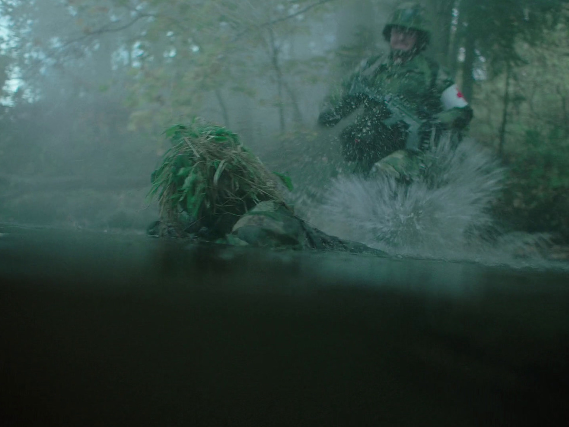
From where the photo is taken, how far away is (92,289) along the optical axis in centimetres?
335

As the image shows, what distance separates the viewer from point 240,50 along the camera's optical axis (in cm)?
1083

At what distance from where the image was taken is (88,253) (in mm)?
5205

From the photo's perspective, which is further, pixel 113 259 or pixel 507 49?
pixel 507 49

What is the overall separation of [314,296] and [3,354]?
1.81 meters

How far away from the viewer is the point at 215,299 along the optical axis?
10.6 feet

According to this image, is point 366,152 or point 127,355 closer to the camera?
point 127,355

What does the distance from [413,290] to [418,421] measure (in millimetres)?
2288

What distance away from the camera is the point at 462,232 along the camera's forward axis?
23.5 ft

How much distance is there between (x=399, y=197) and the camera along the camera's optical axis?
23.7 ft

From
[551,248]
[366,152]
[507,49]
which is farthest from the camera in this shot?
[507,49]

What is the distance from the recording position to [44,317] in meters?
2.62

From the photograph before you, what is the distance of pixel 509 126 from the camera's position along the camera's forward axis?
9.64m

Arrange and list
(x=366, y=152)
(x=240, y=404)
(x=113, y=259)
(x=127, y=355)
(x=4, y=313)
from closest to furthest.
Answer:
(x=240, y=404) < (x=127, y=355) < (x=4, y=313) < (x=113, y=259) < (x=366, y=152)

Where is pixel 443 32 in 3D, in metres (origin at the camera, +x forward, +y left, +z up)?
(10.24, -2.68, 3.04)

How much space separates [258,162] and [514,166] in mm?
4035

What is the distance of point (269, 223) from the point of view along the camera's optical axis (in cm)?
661

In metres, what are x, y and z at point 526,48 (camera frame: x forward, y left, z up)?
(10.05, -4.01, 2.73)

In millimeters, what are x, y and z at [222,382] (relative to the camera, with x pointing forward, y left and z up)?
(1906, 192, -522)

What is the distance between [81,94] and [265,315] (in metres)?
11.1

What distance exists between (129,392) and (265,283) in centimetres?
211

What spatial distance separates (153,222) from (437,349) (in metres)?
5.89
